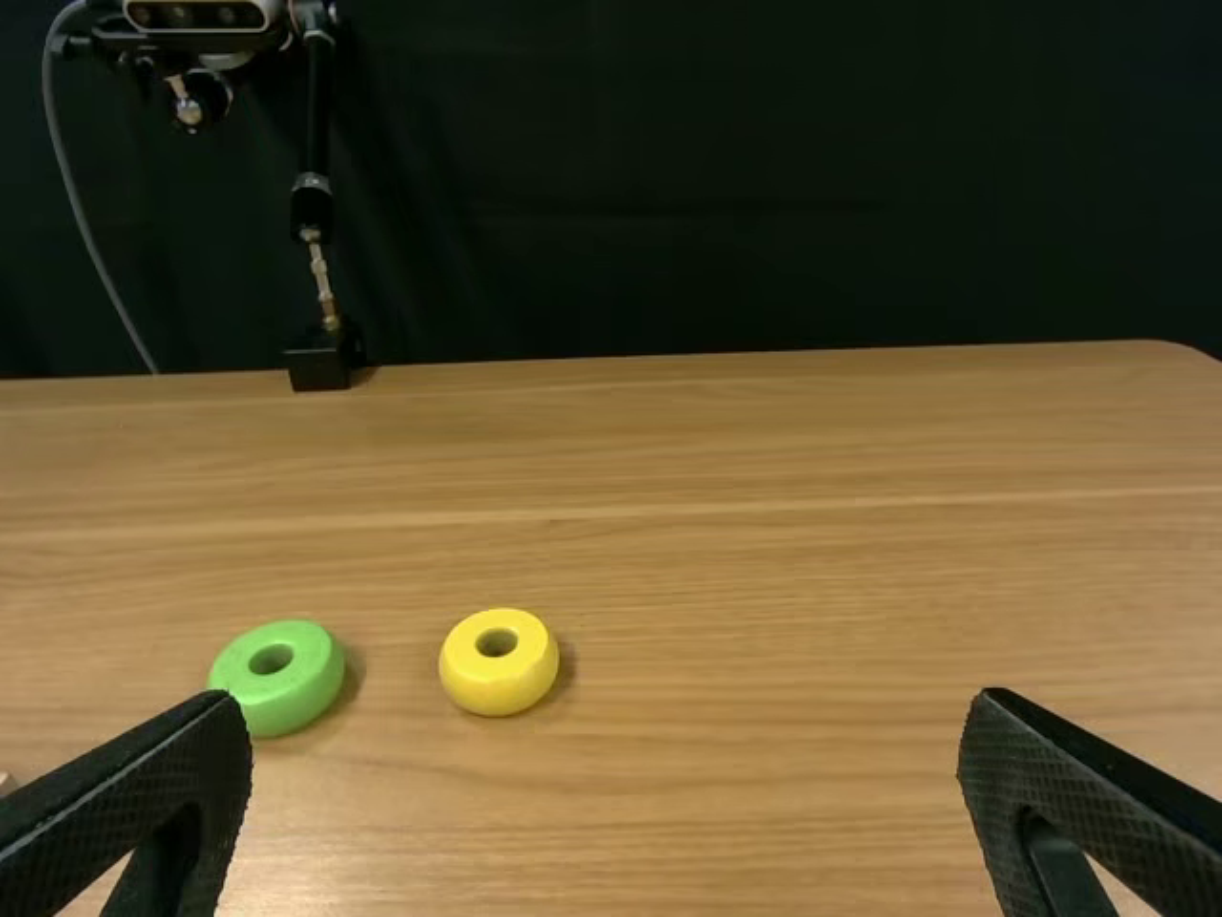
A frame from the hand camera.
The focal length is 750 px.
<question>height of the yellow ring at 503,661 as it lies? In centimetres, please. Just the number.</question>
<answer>2.1</answer>
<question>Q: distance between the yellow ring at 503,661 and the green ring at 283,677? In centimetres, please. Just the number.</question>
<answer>8.8</answer>
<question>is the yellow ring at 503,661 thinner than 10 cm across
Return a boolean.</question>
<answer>true</answer>
